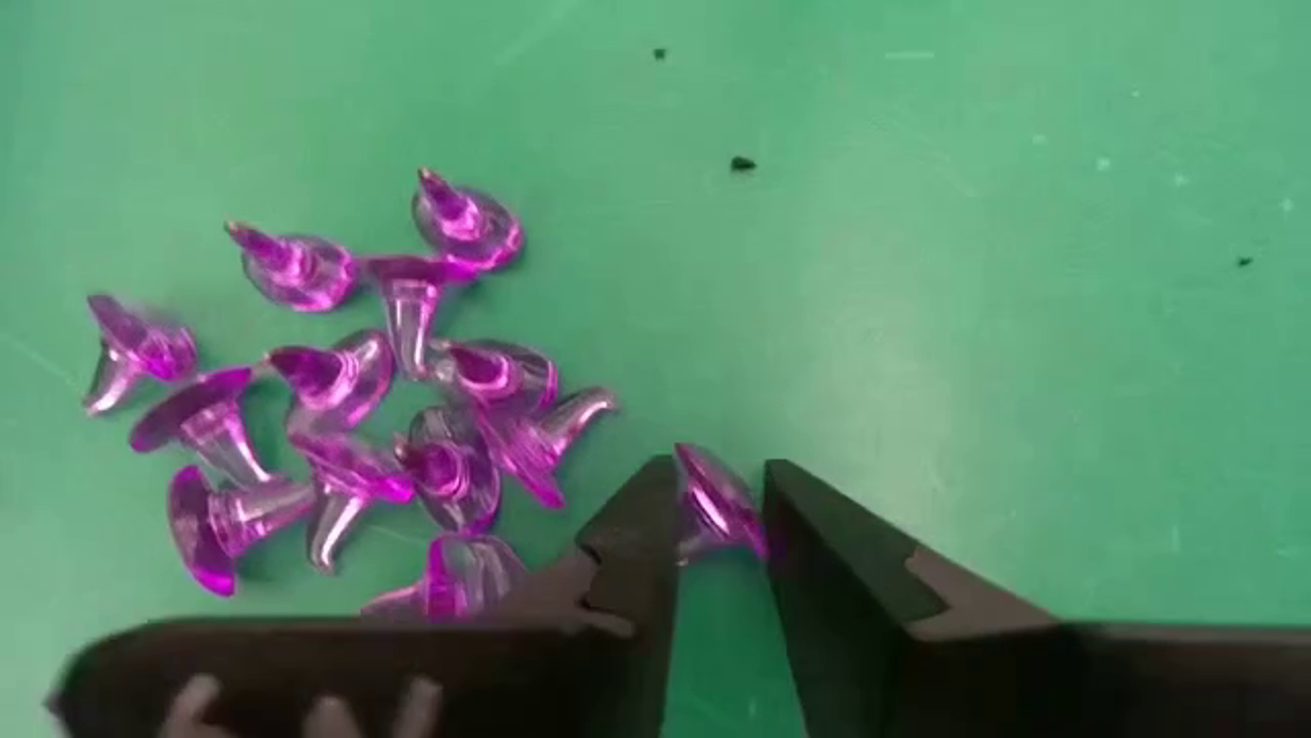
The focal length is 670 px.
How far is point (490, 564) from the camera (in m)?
0.111
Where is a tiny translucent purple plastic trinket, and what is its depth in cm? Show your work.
Position in the image: (148, 347)
Opposite edges: (102, 355), (196, 361)
Apparent span = sqrt((196 - 102)^2 + (361 - 355)^2) = 94 px
Physical span ≈ 1.9 cm
Depth = focal length * physical span / apparent span = 670 * 1.9 / 94 = 13.5 cm
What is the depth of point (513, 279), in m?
0.128
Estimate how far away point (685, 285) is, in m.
0.125
